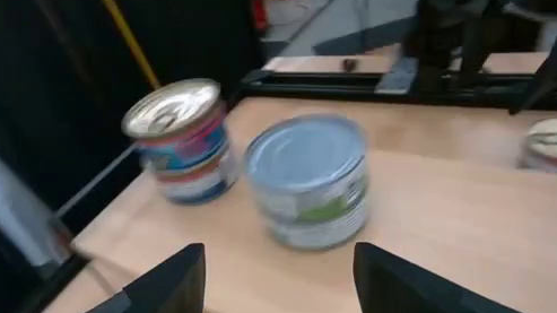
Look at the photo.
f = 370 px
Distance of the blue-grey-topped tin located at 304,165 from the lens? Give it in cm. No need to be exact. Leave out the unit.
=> 25
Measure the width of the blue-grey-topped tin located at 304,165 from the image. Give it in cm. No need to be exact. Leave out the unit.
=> 8
